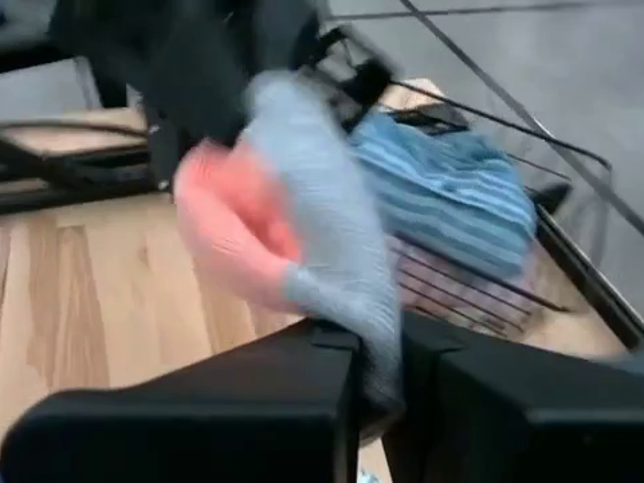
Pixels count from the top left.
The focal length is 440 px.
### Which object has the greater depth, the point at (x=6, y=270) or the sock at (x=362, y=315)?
The point at (x=6, y=270) is more distant.

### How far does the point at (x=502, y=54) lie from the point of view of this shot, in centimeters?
294.4 cm.

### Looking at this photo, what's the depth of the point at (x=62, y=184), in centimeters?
I'd estimate 46.7 cm.

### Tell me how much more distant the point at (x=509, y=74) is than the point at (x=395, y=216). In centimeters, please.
by 240.5 cm

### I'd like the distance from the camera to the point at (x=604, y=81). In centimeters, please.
289.1 cm.

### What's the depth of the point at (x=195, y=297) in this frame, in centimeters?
The camera is 43.1 cm from the point at (x=195, y=297).

